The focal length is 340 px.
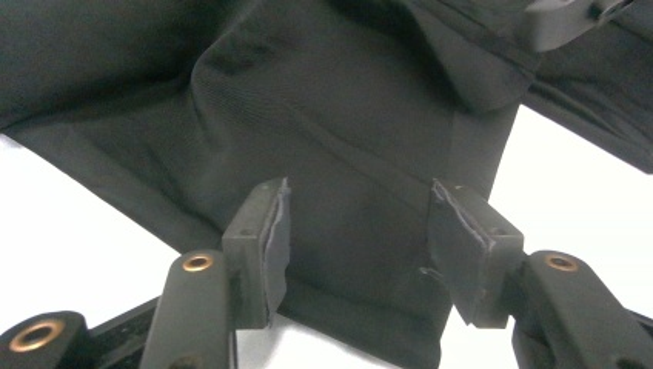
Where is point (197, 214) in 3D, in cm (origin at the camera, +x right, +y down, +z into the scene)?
(-3.7, 0.9, 9.7)

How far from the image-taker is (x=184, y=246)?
0.300 ft

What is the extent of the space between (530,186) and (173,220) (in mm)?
141

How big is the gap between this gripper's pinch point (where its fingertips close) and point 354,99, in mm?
47

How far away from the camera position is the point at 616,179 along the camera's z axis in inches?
6.15

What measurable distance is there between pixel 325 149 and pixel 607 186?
0.135m

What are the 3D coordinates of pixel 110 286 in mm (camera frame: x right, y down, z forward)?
(-62, 29, 94)

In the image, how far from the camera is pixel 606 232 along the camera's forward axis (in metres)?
0.140

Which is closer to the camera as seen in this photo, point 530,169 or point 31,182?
point 31,182

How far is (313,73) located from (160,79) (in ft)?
0.186

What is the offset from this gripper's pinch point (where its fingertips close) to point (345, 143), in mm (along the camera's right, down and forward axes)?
(-3, -22, 9)

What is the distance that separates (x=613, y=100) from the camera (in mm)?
177

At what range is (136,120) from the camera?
107 millimetres

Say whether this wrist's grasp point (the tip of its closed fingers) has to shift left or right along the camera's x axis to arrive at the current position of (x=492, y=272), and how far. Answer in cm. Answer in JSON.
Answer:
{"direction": "right", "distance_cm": 2.2}

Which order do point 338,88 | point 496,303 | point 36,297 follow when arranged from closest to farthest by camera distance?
point 496,303
point 36,297
point 338,88

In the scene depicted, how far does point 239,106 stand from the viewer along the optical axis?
0.385ft

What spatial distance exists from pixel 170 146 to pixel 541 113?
6.69 inches

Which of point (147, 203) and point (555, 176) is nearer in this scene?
point (147, 203)

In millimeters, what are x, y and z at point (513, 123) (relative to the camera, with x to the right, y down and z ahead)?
(88, -29, 157)

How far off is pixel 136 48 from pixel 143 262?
0.071 metres

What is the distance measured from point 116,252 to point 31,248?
22 mm

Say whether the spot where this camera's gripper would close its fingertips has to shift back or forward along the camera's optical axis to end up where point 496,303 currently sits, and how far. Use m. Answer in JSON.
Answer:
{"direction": "back", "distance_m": 0.050}

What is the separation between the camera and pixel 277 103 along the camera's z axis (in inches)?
4.83

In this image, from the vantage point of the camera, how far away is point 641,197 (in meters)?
0.154

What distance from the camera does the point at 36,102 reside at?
0.327 feet

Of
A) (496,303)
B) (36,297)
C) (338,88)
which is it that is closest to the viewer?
(496,303)

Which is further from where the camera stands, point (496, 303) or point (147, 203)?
point (147, 203)
